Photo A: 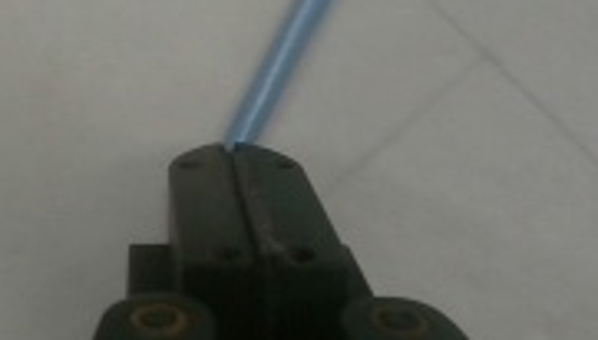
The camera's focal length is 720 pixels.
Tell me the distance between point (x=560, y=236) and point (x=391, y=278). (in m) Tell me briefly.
From point (x=560, y=236) to point (x=391, y=278) it is 0.025 m.

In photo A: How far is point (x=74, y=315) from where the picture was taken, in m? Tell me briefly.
The depth of point (x=74, y=315) is 0.110 m.

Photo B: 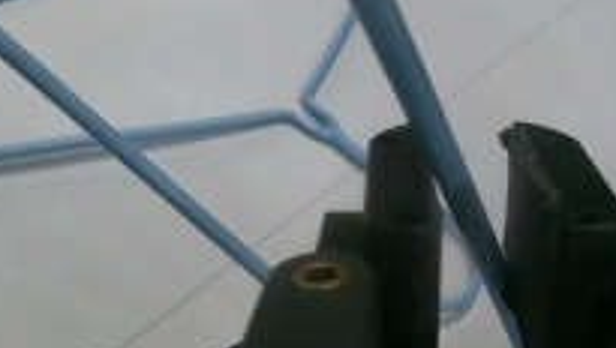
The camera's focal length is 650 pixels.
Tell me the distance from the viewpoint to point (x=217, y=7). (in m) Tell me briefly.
The camera sees point (x=217, y=7) at a depth of 0.287 m.

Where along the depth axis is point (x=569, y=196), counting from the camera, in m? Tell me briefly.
In this image, the depth of point (x=569, y=196) is roughly 0.085 m.

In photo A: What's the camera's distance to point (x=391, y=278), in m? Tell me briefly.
Point (x=391, y=278) appears at a camera distance of 0.111 m.

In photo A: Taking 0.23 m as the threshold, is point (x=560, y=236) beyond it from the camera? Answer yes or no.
No.

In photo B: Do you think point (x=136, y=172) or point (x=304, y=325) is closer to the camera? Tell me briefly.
Comparing how far point (x=136, y=172) and point (x=304, y=325) are from the camera, the nearer is point (x=304, y=325).

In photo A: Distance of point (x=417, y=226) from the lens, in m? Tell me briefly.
From the lens, point (x=417, y=226) is about 0.112 m away.

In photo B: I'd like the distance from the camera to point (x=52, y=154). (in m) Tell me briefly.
Point (x=52, y=154) is at a depth of 0.226 m.

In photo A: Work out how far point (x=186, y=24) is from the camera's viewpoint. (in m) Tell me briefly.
The estimated depth of point (x=186, y=24) from the camera is 0.117 m.

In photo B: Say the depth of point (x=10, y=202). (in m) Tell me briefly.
From where the picture was taken, point (x=10, y=202) is about 0.213 m away.

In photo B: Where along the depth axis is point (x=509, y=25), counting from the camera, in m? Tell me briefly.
Point (x=509, y=25) is at a depth of 0.339 m.

